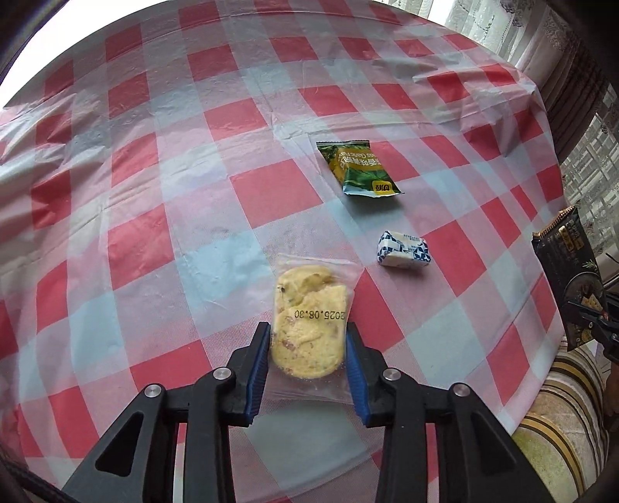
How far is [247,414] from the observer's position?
6.4 centimetres

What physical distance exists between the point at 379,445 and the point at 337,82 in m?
0.37

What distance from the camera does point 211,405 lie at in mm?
61

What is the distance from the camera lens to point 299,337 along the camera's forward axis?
0.358 feet

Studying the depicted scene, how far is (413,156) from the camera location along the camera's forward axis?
21.4cm

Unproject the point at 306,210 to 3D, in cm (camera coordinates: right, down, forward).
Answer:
(0.0, -4.0, 16.8)

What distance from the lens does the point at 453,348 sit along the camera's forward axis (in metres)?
0.14

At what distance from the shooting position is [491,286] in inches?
6.37

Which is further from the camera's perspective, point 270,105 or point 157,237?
point 270,105

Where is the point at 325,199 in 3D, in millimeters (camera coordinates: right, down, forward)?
(15, -51, 174)

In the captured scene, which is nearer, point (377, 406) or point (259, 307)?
point (377, 406)

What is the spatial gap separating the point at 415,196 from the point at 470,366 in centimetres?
14.7

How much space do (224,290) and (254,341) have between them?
48 mm

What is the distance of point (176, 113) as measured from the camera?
0.19 meters

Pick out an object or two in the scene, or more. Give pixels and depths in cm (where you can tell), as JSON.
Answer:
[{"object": "small blue-and-white candy", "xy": [404, 254], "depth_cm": 14.6}, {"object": "clear-wrapped yellow cookie", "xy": [308, 329]}, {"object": "checked tablecloth", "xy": [155, 194], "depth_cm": 16.1}, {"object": "green snack packet", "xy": [358, 168], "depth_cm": 17.2}]

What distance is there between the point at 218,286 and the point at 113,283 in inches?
3.28

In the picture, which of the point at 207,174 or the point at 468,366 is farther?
the point at 207,174

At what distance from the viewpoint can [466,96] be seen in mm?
236
